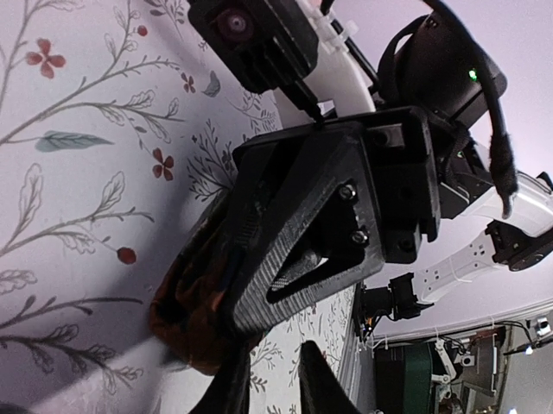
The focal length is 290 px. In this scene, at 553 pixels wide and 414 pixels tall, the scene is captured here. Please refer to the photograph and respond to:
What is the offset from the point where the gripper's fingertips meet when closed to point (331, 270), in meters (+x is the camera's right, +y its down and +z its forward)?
(0.023, -0.025, 0.021)

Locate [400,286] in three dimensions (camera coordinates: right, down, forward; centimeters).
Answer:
(25.2, 16.8, 53.7)

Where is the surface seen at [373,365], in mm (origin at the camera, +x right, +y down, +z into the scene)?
(281, 459, 714)

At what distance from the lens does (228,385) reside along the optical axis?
0.215ft

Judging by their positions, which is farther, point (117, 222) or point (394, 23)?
point (394, 23)

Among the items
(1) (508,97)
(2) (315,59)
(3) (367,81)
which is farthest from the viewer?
(1) (508,97)

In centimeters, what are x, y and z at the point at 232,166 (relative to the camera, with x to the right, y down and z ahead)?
(-2.4, -2.2, 17.3)

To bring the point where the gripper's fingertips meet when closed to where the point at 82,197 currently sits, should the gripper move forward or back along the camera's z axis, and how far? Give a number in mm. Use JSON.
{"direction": "back", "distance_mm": 19}

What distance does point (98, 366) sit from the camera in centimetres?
6.5

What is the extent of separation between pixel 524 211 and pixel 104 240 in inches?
14.26

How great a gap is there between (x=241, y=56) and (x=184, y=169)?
0.055m

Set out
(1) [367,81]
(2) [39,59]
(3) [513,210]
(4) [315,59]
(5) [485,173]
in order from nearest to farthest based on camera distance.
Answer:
(2) [39,59], (4) [315,59], (1) [367,81], (5) [485,173], (3) [513,210]

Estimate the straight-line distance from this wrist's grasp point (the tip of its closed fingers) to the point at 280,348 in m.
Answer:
0.100

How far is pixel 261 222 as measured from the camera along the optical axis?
9.7 centimetres

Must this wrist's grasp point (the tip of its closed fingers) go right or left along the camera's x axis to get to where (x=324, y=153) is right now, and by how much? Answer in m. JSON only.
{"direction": "right", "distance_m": 0.018}

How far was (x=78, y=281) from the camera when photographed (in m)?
0.067

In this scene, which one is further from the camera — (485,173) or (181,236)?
(485,173)

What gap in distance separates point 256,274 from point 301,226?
0.074ft

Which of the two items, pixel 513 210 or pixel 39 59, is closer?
pixel 39 59

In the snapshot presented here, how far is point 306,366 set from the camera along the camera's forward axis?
75 mm

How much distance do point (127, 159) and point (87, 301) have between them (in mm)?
51

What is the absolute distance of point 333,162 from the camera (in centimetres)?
10.2

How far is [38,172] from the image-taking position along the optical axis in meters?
0.061

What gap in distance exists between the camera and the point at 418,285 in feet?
1.614

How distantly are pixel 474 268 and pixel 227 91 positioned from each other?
1.432ft

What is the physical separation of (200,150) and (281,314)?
0.088 metres

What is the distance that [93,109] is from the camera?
0.270 feet
